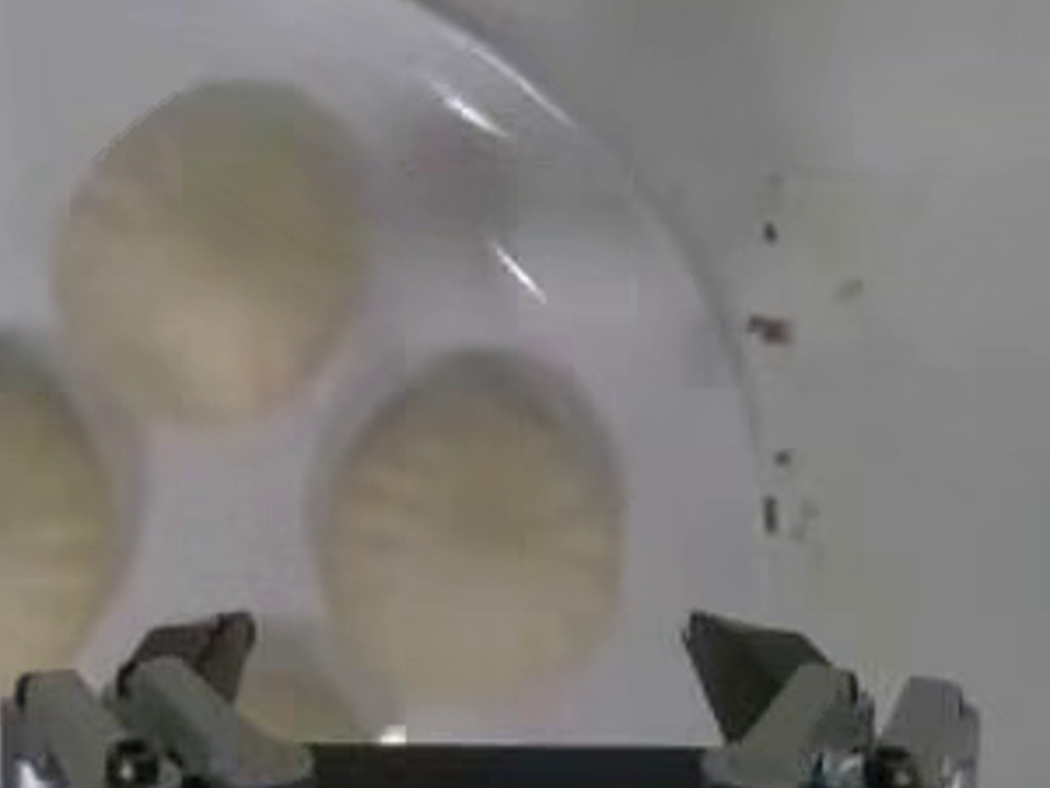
Question: gripper aperture needed for the baozi?
a) 35.9 cm
b) 17.8 cm
c) 8.8 cm
Answer: c)

